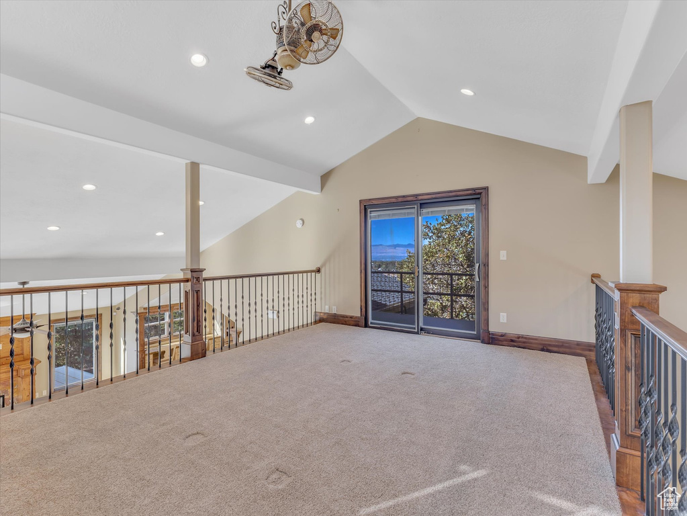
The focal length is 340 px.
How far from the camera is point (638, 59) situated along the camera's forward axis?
1.50 metres

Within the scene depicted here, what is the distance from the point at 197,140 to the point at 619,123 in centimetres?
390

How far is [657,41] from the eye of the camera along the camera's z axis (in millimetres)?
1395

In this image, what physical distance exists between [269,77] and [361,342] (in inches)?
127

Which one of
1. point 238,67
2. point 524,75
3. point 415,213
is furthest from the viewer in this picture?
point 415,213

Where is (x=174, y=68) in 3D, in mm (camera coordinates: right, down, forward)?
(-1448, -1624, 2920)

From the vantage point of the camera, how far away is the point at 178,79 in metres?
3.04

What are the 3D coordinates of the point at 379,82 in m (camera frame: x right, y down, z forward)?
(0.40, -1.94, 3.78)

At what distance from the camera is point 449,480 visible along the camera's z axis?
1.76 meters

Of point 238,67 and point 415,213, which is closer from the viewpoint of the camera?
point 238,67

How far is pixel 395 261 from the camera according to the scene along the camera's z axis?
5125 mm

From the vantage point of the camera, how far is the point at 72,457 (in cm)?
194

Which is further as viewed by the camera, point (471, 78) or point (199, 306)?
point (199, 306)

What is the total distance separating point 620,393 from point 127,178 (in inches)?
197

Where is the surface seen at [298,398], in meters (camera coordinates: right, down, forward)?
(-0.36, 1.13, 2.74)

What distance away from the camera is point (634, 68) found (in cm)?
157

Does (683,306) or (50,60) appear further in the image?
(683,306)

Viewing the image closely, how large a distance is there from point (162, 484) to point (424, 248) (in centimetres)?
400

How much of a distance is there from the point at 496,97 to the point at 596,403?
105 inches

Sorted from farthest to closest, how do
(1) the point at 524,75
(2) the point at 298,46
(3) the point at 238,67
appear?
(3) the point at 238,67
(1) the point at 524,75
(2) the point at 298,46

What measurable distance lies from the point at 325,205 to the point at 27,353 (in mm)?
7519

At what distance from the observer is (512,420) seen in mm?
2379

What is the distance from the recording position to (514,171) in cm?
415
